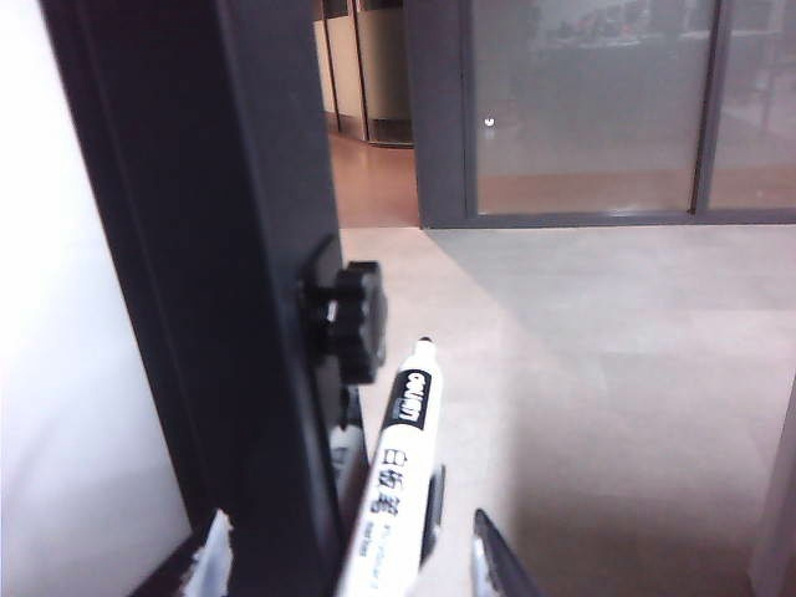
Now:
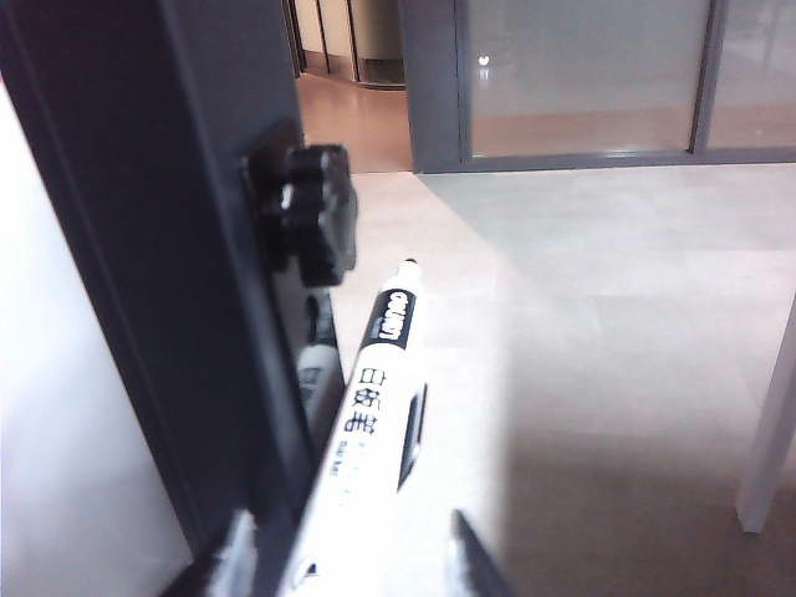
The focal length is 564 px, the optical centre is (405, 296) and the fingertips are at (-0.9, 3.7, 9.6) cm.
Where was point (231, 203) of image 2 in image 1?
[289, 316]
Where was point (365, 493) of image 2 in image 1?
[391, 573]
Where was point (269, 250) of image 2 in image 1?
[314, 351]
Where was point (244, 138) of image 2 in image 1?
[299, 261]
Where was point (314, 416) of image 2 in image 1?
[343, 495]
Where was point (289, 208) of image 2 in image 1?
[334, 321]
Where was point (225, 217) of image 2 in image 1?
[284, 327]
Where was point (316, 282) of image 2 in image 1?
[353, 381]
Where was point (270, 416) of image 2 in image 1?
[309, 497]
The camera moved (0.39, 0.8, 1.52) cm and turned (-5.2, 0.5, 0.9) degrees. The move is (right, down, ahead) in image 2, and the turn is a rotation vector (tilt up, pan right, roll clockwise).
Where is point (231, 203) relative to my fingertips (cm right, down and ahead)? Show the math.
Same point in image 1: (289, 316)
Lens distortion: small
With the camera's turn undone = (289, 316) rotated by (5.2, -0.5, -0.9) degrees = (284, 267)
Shift in y = 267 - 203 = 64 px
Pixels from centre = 267 - 296 = -29 px
Depth = (focal length * move down - pixels from centre * move ahead) / shift = (564 * 0.8 - (-29) * 1.52) / 64 = (451.2 - (-44.08)) / 64 = 495.28 / 64 = 7.7 cm
Right of the camera = (x - centre x) * depth / focal length = (231 - 405) * 7.7 / 564 = -2.4 cm
Down from the camera = (y - centre y) * depth / focal length = (203 - 296) * 7.7 / 564 = -1.3 cm
From the fingertips = (right, down, depth) - fingertips = (-2.4, -1.3, 7.7) - (-0.9, 3.7, 9.6) = (-1.5, -5.0, -1.9) cm
Is that point where the fingertips would close? no
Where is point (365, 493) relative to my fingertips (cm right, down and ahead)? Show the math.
Same point in image 1: (391, 573)
Lens distortion: small
With the camera's turn undone = (391, 573) rotated by (5.2, -0.5, -0.9) degrees = (391, 512)
Shift in x = 391 - 365 = 26 px
Pixels from centre = 391 - 405 = -14 px
Depth = (focal length * move right - pixels from centre * move ahead) / shift = (564 * 0.39 - (-14) * 1.52) / 26 = (219.96 - (-21.28)) / 26 = 241.24 / 26 = 9.3 cm
Right of the camera = (x - centre x) * depth / focal length = (365 - 405) * 9.3 / 564 = -0.7 cm
Down from the camera = (y - centre y) * depth / focal length = (493 - 296) * 9.3 / 564 = 3.2 cm
From the fingertips = (right, down, depth) - fingertips = (-0.7, 3.2, 9.3) - (-0.9, 3.7, 9.6) = (0.2, -0.5, -0.3) cm
Is that point where the fingertips would close? yes
